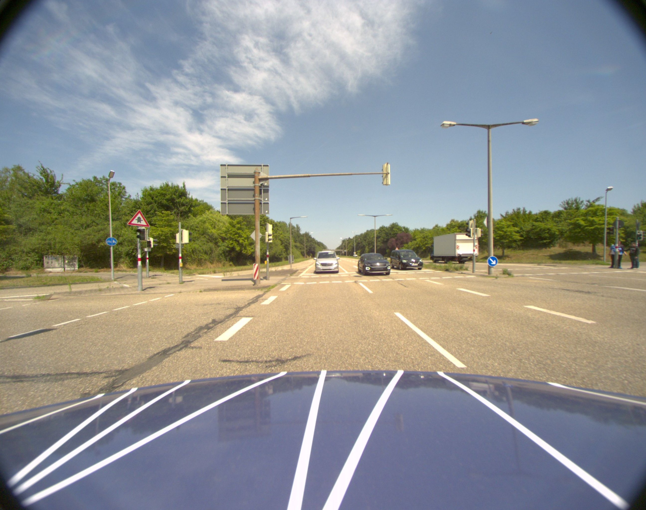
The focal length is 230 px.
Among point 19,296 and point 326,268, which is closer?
point 19,296

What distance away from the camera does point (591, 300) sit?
281 inches

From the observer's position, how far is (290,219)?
44447mm

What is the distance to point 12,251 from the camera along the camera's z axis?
19.5 metres

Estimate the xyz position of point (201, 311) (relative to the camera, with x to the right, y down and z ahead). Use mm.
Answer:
(-3706, 1649, 6882)

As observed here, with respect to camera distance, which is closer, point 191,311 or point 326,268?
point 191,311

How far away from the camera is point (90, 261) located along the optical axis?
841 inches

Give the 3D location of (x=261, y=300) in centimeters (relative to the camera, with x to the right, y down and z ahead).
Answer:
(-236, 159, 849)

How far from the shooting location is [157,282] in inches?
627

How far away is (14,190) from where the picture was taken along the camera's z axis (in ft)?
85.0

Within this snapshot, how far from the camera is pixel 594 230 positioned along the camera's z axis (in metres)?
27.9

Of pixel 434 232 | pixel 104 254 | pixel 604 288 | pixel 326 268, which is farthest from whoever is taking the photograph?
pixel 434 232

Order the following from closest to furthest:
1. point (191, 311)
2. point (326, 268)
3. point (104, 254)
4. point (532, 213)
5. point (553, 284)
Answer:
1. point (191, 311)
2. point (553, 284)
3. point (326, 268)
4. point (104, 254)
5. point (532, 213)

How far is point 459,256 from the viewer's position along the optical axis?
87.1 ft

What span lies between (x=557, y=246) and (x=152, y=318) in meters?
49.2

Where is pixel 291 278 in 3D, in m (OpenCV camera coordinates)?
(-2.33, 1.48, 16.38)

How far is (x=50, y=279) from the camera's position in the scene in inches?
660

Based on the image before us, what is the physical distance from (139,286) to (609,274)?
28.1 metres

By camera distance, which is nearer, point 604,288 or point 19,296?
point 604,288

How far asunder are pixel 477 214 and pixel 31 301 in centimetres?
6389

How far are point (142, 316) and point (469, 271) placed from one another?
19770mm

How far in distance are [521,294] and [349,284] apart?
721 centimetres

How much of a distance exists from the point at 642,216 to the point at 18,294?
205 ft
